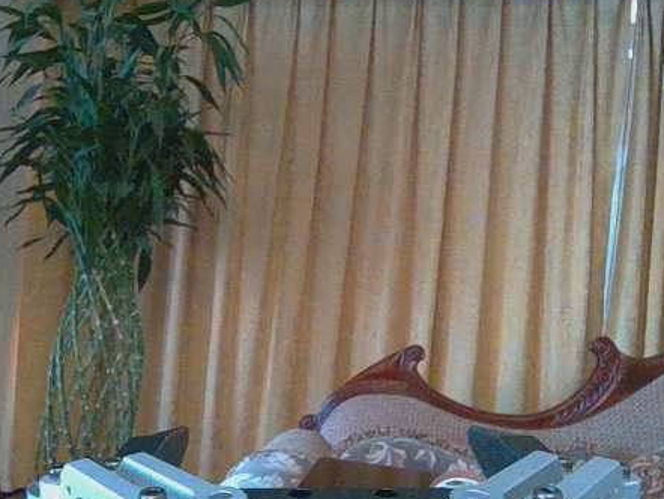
Which sits in front relative to the camera, the surface at x=597, y=399 or the surface at x=501, y=400?
the surface at x=597, y=399
How do the surface at x=610, y=411 and the surface at x=295, y=462 compare, which is closer to the camera?
the surface at x=295, y=462
For this image, is the surface at x=633, y=202 less than 1 m away from the camera? Answer yes or no.
no
Quick one: depth of the surface at x=166, y=268 in m?
around 2.54 m
How far does the surface at x=501, y=400 sit from the surface at x=597, y=399 in m?
around 0.58 m
For this image, determine the depth of the surface at x=538, y=223. Report lengths in m.
around 2.37 m
